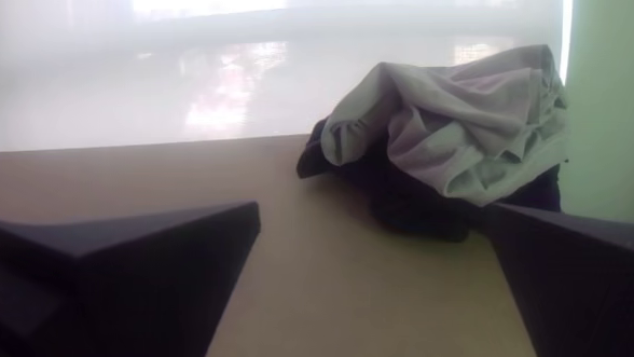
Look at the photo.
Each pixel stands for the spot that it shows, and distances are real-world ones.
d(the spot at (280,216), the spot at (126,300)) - 32 centimeters
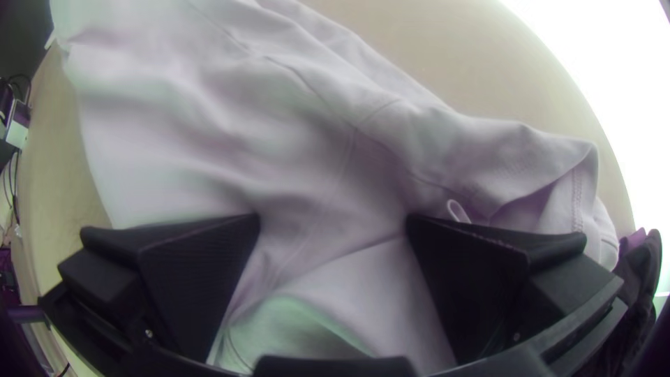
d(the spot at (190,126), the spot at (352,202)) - 8 centimeters
